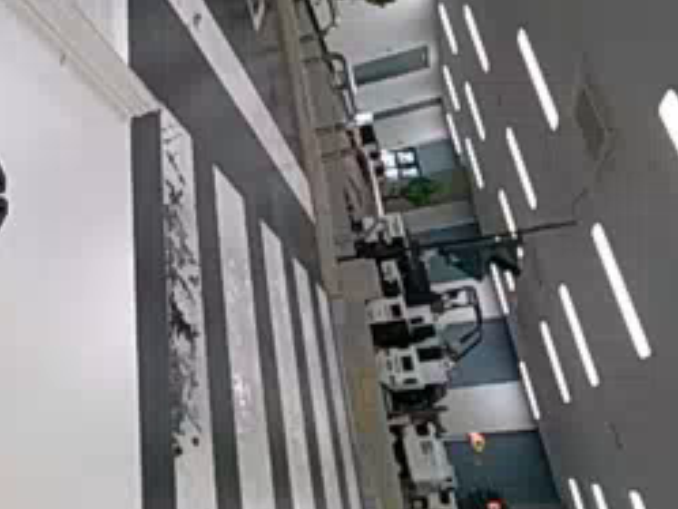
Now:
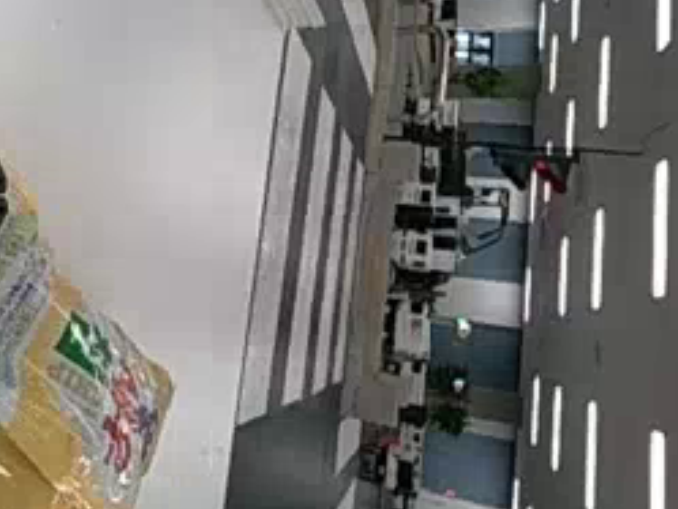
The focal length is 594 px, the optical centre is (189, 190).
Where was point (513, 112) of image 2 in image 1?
[455, 214]
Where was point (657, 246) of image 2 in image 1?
[624, 307]
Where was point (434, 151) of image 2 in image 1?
[390, 263]
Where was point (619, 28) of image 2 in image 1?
[515, 119]
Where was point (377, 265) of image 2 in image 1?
[368, 392]
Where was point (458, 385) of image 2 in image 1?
[494, 508]
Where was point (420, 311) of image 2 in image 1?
[427, 432]
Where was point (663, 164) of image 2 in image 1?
[597, 227]
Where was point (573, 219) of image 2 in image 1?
[542, 301]
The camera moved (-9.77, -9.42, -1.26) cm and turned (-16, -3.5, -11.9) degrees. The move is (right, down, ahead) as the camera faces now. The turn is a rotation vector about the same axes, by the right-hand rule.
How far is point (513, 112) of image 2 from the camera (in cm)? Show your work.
In image 1: (455, 214)
Lens distortion: small
Corrected for the turn = (455, 214) rotated by (16, 3.5, 11.9) degrees = (511, 107)
Parallax in y = 107 - 112 = -5 px, too small to triangulate
Depth ≈ 1320.2 cm
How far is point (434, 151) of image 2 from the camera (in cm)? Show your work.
In image 1: (390, 263)
Lens distortion: small
Corrected for the turn = (390, 263) rotated by (16, 3.5, 11.9) degrees = (428, 142)
Parallax in y = 142 - 151 = -9 px, too small to triangulate
Depth ≈ 876.7 cm
